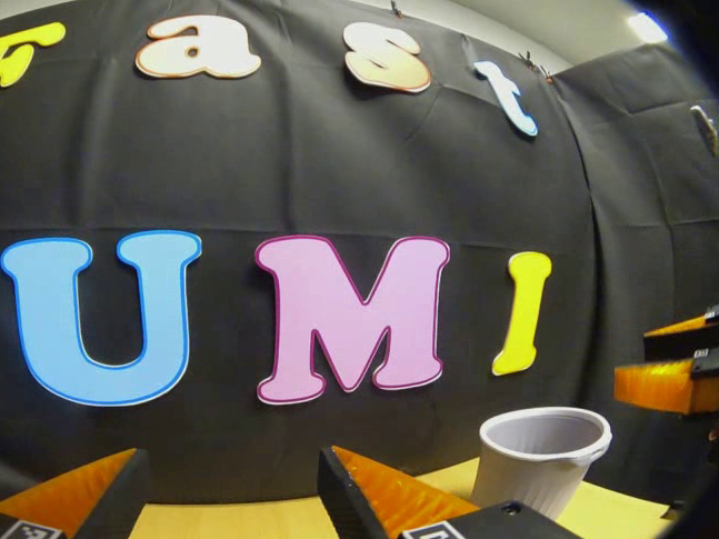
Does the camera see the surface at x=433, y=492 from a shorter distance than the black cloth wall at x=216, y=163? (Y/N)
Y
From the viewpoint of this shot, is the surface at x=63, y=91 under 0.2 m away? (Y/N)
N
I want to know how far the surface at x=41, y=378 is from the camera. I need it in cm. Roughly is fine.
The surface at x=41, y=378 sits about 34 cm away.
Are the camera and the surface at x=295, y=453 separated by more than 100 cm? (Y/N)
N
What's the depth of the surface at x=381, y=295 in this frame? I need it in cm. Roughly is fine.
58 cm.
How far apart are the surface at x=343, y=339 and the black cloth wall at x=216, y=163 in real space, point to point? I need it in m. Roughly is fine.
Just about 0.37 m.
